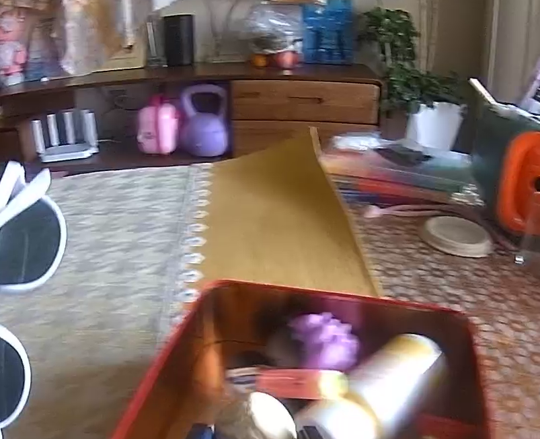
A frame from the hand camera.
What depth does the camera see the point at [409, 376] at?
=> 26.7 centimetres
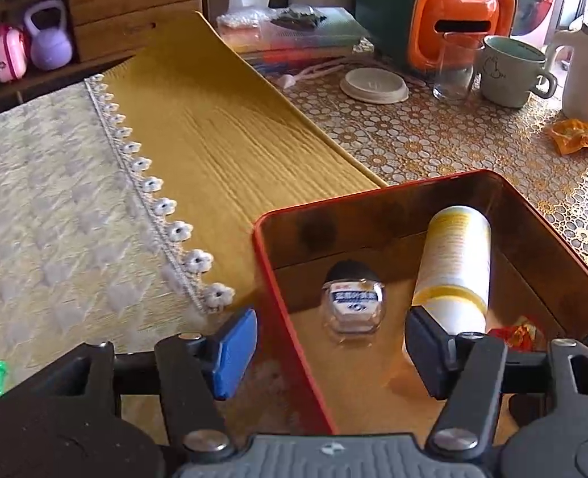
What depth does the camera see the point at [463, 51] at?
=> 44.1 centimetres
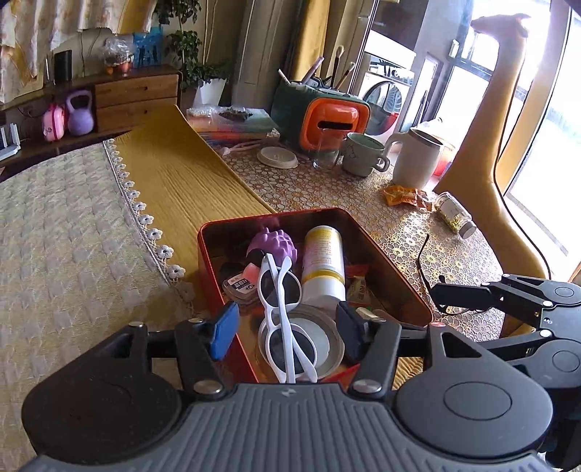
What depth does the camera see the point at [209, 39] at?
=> 129.9 centimetres
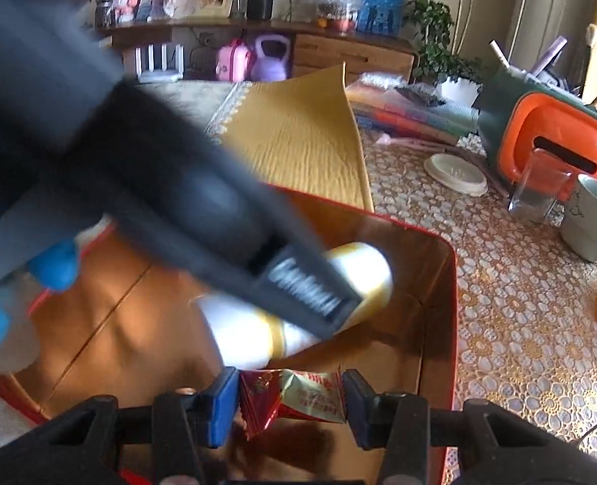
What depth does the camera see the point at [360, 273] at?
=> 19.3 centimetres
